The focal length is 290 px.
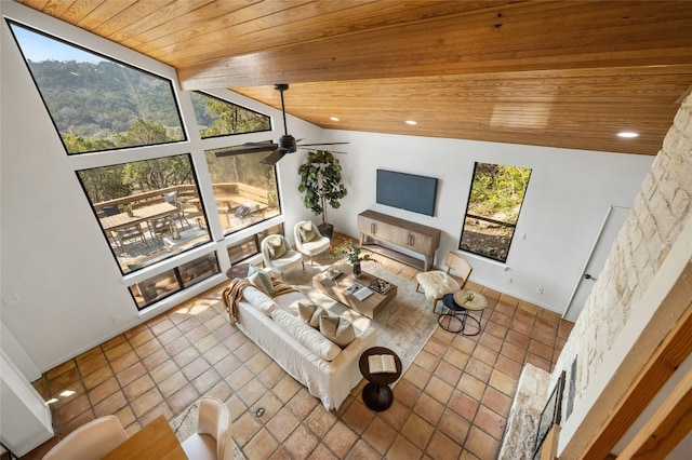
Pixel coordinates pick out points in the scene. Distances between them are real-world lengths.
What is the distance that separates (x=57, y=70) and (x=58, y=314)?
313 cm

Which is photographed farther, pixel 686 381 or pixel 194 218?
pixel 194 218

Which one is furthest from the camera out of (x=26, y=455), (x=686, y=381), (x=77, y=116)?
(x=77, y=116)

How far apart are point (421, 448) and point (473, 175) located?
4047 millimetres

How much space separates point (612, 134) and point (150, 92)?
5.80 meters

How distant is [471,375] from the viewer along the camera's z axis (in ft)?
12.3

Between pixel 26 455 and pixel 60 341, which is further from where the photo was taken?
pixel 60 341

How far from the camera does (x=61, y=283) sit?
3842 mm

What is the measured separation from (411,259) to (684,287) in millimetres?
5327

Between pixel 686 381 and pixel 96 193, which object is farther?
pixel 96 193

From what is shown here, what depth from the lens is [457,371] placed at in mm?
3803

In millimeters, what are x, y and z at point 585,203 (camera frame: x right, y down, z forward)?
(3443, -381, 4109)

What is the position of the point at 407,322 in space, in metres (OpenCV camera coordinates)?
(0.99, 1.49, 4.62)

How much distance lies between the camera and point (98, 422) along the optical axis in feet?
7.72

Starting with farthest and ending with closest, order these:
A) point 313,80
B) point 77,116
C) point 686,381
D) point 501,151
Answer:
point 501,151
point 77,116
point 313,80
point 686,381

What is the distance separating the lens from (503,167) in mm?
4707

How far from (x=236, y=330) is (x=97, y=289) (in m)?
2.06

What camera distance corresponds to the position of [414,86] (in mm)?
2732

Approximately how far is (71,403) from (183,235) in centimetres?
261

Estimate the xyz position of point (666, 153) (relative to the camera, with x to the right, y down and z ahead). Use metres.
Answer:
(1.88, -0.45, 1.67)

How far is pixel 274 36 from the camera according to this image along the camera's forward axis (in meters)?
2.31

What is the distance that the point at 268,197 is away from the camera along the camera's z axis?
632 cm

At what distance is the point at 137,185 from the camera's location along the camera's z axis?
14.2 feet
